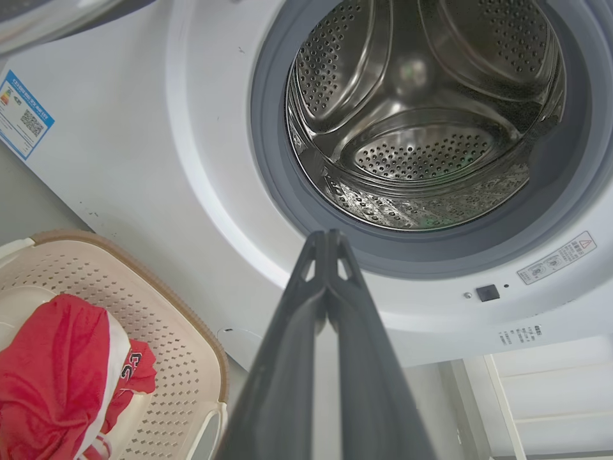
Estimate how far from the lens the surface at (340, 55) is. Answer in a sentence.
The depth of the surface at (340, 55) is 618 mm.
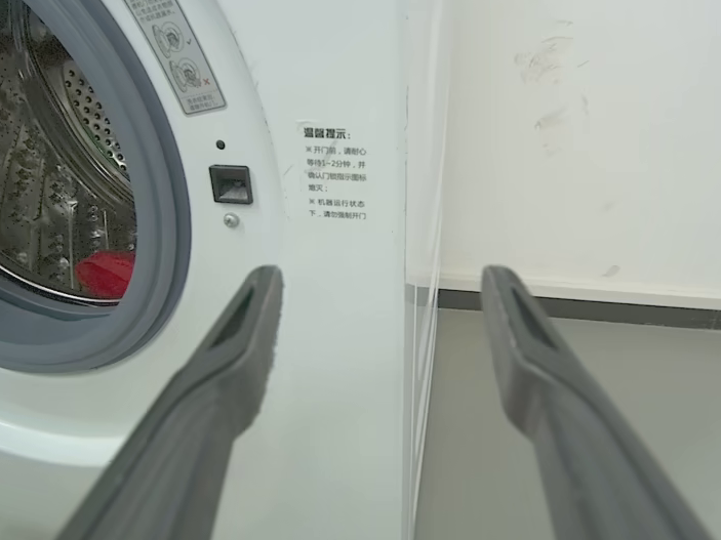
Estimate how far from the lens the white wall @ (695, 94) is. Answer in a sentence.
The depth of the white wall @ (695, 94) is 702 mm.
